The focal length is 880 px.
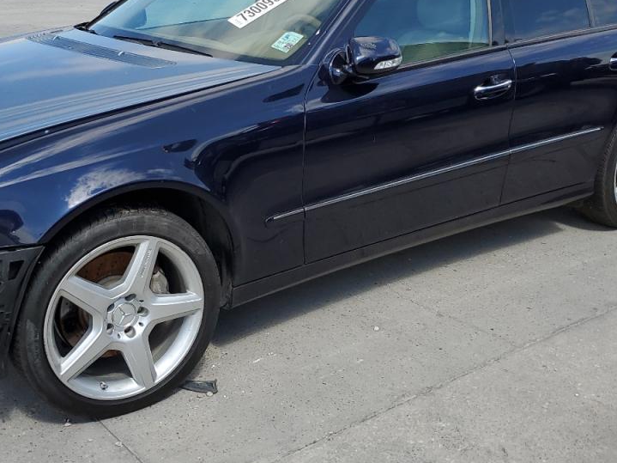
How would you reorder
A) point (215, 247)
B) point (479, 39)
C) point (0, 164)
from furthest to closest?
point (479, 39) → point (215, 247) → point (0, 164)

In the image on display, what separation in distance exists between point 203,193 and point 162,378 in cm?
68

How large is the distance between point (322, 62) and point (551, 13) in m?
1.60

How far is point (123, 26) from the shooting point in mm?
4143

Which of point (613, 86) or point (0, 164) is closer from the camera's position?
point (0, 164)

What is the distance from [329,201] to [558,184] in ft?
5.40

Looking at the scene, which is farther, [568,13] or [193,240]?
[568,13]

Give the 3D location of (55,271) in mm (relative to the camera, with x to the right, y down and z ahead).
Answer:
(-793, 124, 2737)

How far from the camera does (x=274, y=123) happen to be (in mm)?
3224

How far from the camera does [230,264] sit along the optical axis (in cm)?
330

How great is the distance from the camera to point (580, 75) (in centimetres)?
443

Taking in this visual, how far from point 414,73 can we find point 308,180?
717 millimetres

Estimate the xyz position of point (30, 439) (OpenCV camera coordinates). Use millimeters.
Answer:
(-929, 692, 2954)

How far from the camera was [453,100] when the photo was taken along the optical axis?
151 inches

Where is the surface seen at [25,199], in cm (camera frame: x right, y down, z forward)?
(-87, -10, 266)

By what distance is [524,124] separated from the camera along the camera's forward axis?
4.22 metres

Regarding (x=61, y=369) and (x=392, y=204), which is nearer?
(x=61, y=369)

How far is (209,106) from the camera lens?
308 cm

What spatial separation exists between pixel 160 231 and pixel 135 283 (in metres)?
0.20

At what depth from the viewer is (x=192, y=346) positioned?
320 centimetres

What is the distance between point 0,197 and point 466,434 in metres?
1.74

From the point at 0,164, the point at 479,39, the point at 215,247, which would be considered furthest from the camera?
the point at 479,39

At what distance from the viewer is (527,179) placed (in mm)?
4385
